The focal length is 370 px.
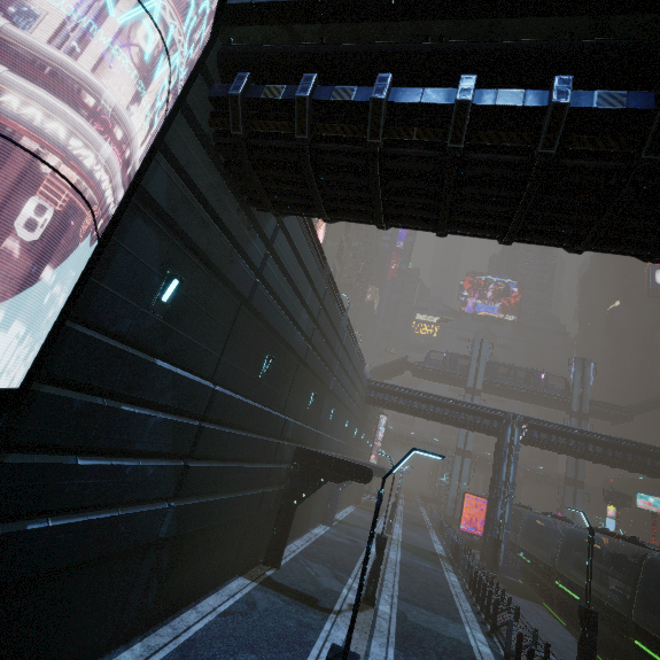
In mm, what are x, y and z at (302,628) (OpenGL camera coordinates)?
(-839, -9091, -11301)

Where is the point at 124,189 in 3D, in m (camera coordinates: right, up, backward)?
(-2.92, 1.99, -5.21)

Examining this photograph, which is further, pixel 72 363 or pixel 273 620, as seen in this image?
pixel 273 620

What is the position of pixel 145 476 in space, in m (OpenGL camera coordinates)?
(-3.74, -2.97, -7.48)

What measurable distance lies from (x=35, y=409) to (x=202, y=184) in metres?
4.86

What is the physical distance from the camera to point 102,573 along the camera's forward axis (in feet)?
23.6

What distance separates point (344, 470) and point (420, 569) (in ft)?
37.3

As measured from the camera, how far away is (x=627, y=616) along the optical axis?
1525 centimetres

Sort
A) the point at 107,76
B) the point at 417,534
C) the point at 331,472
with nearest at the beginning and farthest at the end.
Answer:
the point at 107,76
the point at 331,472
the point at 417,534

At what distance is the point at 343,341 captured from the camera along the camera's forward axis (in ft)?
72.5

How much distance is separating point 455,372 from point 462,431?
8.88 metres

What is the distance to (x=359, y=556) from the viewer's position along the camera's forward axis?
21.3 m

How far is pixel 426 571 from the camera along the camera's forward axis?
883 inches

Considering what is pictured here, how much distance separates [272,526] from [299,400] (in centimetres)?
578

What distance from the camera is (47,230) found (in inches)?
194

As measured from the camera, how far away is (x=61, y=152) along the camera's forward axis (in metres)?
4.90

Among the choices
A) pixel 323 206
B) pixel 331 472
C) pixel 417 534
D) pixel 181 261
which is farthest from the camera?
pixel 417 534

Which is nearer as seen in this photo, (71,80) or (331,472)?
(71,80)

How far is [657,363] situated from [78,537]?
104m

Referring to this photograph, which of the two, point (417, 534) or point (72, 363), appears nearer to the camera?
point (72, 363)

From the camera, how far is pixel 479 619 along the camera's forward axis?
1673cm

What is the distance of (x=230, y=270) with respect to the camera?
891 cm

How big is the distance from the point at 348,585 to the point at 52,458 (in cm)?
1481
